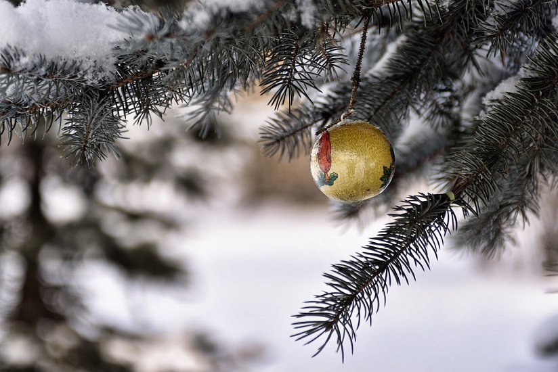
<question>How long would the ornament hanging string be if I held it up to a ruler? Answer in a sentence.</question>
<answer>The estimate for the length of the ornament hanging string is 97 mm.</answer>
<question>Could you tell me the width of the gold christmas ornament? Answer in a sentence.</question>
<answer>To grasp the gold christmas ornament, the gripper must open about 63 mm.</answer>
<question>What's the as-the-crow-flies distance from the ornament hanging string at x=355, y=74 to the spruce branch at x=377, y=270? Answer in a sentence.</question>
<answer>As the crow flies, the ornament hanging string at x=355, y=74 to the spruce branch at x=377, y=270 is 146 mm.</answer>
